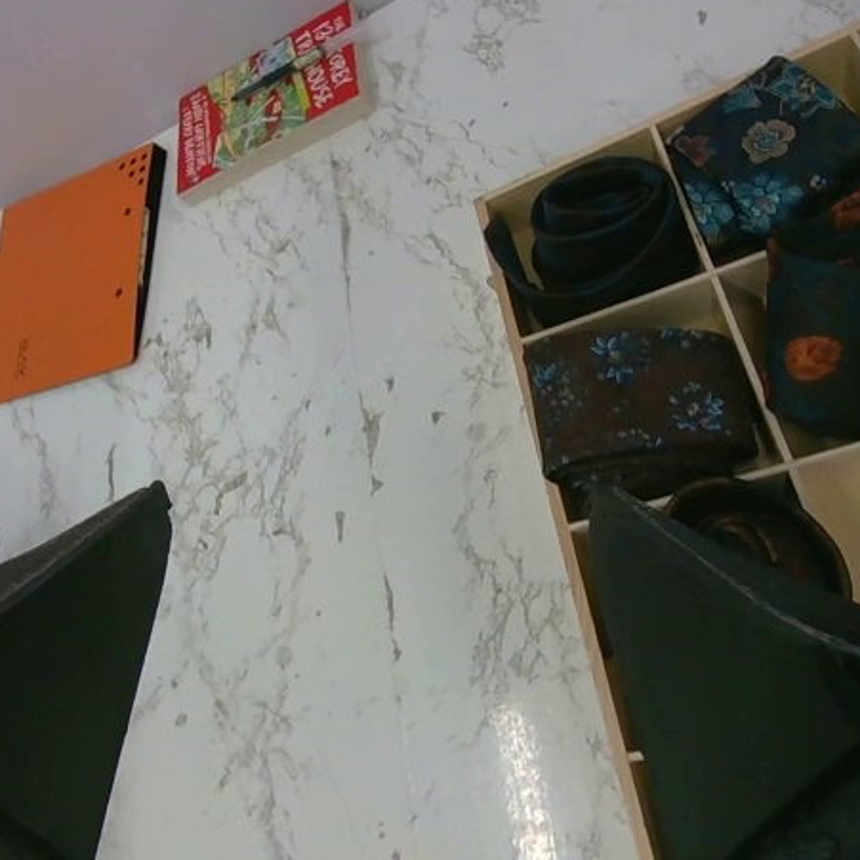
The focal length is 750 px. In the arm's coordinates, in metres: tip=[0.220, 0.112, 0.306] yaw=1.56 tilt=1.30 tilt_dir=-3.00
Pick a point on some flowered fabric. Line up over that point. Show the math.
Flowered fabric: pixel (645, 410)
Spot straight below the gripper: (656, 634)
Offset right in the picture ≈ 0.022 m
Offset up in the picture ≈ 0.098 m
Picture right, in the arm's axes = (cos(yaw), sin(yaw)) = (cos(1.56), sin(1.56)) = (0.011, 1.000)
Picture up, in the arm's axes = (-sin(yaw), cos(yaw)) = (-1.000, 0.011)
Move = offset right * picture right + offset up * picture up = 0.022 * (0.011, 1.000) + 0.098 * (-1.000, 0.011) = (-0.098, 0.023) m
Goal = tip + move = (0.220, 0.112) + (-0.098, 0.023) = (0.122, 0.135) m
Length of the move = sqrt((-0.098)^2 + 0.023^2) = 0.101 m
Lined up already (within 0.02 m)? 0.101 >= 0.02, so no
